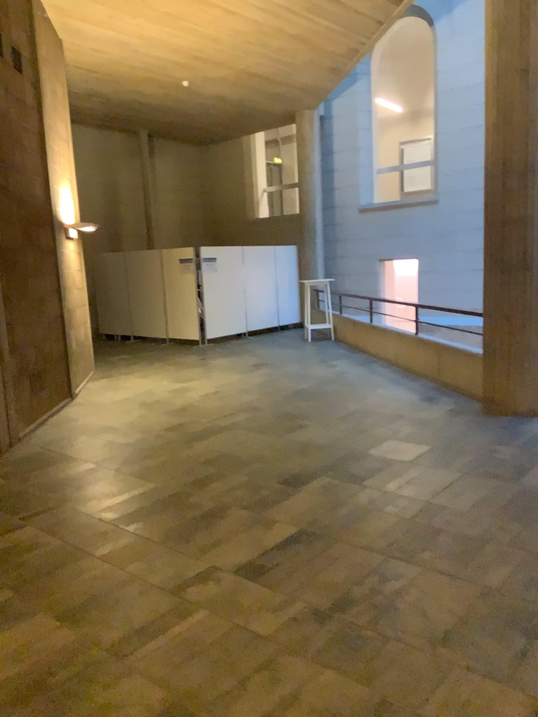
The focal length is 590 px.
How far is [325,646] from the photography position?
2334 mm

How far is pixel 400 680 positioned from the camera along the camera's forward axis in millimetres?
2141

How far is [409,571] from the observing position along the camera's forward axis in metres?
2.87

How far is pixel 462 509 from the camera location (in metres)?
3.51

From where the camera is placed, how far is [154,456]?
4.74 meters

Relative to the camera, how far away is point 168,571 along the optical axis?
2967 mm

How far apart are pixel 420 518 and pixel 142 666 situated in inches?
71.6

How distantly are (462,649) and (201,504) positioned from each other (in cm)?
192

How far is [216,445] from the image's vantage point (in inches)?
195

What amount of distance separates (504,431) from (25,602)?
3826 mm

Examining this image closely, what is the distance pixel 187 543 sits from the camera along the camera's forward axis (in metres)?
3.26

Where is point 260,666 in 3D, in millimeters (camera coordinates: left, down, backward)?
(27, 1200, -2242)

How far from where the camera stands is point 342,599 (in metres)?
2.65

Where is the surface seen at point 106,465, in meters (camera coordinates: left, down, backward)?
(1.25, 0.89, -4.59)

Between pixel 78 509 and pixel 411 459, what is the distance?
2.39 metres

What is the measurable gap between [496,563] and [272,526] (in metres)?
1.22

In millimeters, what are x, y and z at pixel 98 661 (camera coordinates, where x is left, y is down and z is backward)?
(665, 1216, -2312)
